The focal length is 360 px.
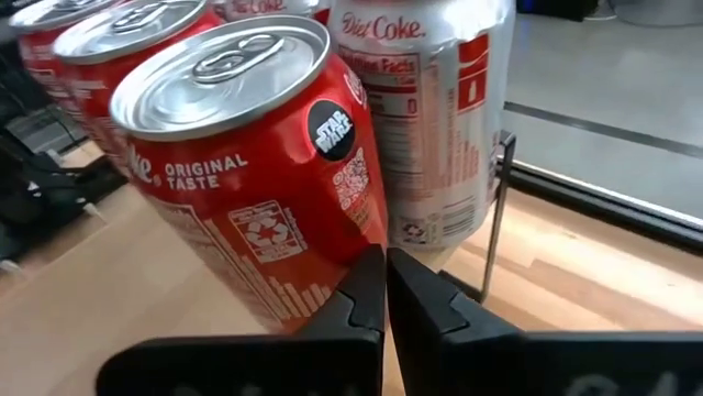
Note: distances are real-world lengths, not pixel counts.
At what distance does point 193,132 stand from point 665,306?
1.186 feet

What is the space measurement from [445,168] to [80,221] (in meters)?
0.532

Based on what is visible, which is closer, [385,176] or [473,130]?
[473,130]

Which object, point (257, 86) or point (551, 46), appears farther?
point (551, 46)

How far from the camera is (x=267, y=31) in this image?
0.095 metres

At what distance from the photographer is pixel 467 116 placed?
12.0 cm

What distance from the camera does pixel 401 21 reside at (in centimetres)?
10.2

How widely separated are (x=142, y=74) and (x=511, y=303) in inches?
12.19

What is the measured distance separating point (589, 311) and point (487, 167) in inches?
8.74

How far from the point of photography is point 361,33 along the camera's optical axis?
0.108 metres

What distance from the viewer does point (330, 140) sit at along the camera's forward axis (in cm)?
8.1

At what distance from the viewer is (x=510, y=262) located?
33.0 centimetres

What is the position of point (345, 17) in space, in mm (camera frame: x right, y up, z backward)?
(-4, 57, -112)

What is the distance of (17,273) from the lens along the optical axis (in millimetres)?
430

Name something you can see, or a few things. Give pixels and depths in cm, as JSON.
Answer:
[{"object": "silver Diet Coke can", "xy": [439, 122], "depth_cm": 12.0}]

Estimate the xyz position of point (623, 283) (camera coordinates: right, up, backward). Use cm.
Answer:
(22.4, -7.3, -29.8)

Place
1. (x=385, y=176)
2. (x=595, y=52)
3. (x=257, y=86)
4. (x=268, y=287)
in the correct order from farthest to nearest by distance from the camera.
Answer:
(x=595, y=52) > (x=385, y=176) > (x=268, y=287) > (x=257, y=86)

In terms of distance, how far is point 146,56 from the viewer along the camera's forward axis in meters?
0.112
